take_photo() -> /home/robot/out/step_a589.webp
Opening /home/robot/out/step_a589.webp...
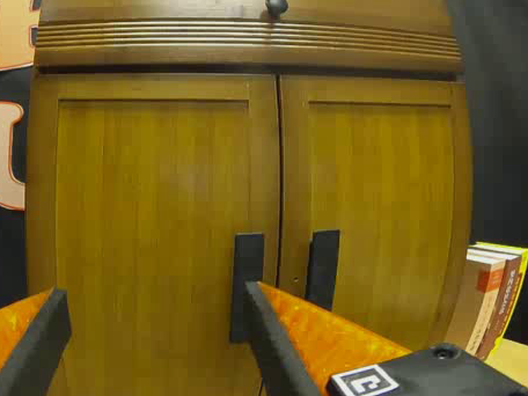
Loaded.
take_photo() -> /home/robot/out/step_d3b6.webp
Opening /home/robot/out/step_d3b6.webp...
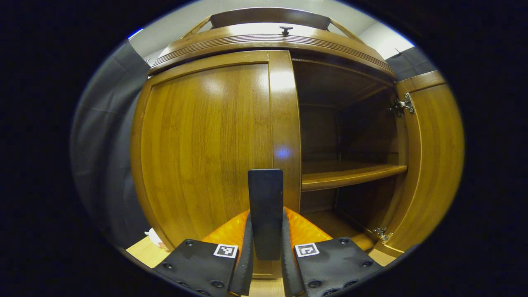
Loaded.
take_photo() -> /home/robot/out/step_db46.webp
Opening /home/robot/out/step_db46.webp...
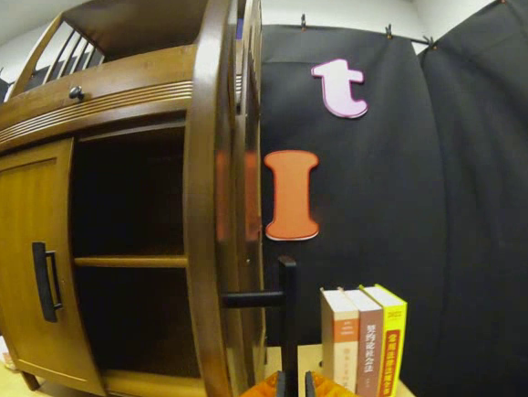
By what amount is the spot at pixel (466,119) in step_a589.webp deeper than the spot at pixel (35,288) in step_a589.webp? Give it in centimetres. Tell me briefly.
11.3 cm more distance.
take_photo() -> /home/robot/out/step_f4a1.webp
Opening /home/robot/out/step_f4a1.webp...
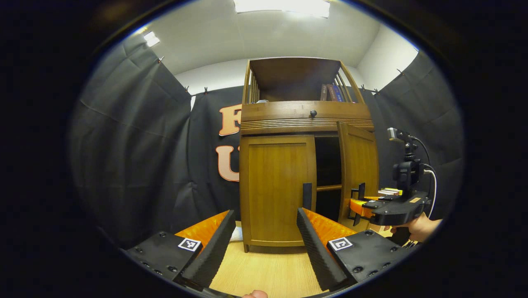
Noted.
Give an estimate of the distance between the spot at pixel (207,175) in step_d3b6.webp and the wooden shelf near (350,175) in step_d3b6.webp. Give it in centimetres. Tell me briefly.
Around 22.4 cm, point to point.
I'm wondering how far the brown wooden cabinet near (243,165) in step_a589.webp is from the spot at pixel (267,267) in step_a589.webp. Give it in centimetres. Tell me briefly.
Roughly 13.5 cm.
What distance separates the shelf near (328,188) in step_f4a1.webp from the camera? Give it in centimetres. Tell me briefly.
44.2 cm or so.
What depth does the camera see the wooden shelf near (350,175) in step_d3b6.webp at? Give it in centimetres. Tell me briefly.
It's 18.8 cm away.
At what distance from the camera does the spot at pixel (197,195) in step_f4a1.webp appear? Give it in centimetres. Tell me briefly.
Somewhere near 97.8 cm.
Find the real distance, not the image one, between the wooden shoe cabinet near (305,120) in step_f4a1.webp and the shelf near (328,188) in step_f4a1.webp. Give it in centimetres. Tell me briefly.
Straight line: 31.2 cm.
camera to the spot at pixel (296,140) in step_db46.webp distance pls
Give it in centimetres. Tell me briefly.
99.9 cm or so.
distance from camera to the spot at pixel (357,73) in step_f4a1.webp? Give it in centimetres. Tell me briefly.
145.9 cm from the camera.
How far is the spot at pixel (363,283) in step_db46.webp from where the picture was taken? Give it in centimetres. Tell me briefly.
Close to 91.6 cm.
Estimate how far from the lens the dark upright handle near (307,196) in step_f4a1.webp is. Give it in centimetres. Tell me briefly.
Approximately 40.7 cm.
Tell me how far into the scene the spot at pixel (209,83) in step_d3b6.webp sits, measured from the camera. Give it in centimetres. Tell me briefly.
Roughly 15.1 cm.
